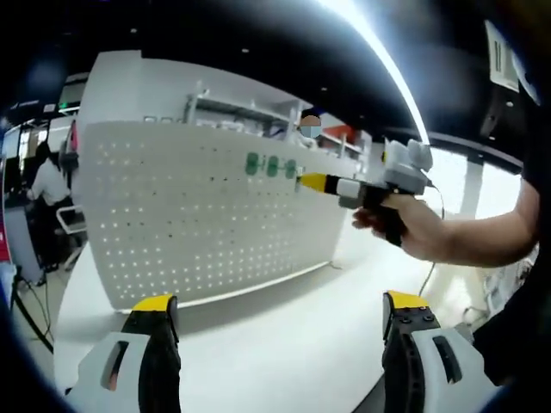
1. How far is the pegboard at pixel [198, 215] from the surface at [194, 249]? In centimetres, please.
Roughly 7.0 cm
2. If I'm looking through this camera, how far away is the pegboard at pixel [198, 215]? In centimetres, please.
Roughly 30.9 cm
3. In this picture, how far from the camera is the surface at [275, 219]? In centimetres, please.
Roughly 42.8 cm
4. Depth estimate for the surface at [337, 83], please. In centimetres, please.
Roughly 255.8 cm
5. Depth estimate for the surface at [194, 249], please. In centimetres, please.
Roughly 32.1 cm
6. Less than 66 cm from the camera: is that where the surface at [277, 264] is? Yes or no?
Yes
